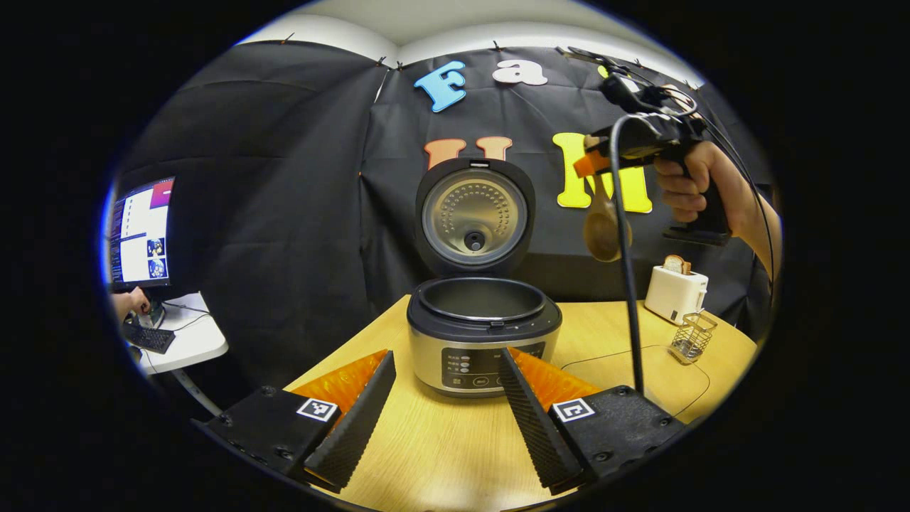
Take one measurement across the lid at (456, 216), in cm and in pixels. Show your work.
True span ≈ 20.2 cm
Edges: (415, 215), (532, 218)
Span in pixels = sqrt((532 - 415)^2 + (218 - 215)^2) = 117 px
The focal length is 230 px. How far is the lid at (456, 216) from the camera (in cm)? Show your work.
Depth = focal length * true span / span in pixels = 230 * 20.2 / 117 = 39.7 cm
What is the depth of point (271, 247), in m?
0.548
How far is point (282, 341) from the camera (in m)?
0.571
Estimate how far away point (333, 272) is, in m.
0.717
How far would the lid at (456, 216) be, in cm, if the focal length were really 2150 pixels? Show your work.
Depth = focal length * true span / span in pixels = 2150 * 20.2 / 117 = 371.2 cm
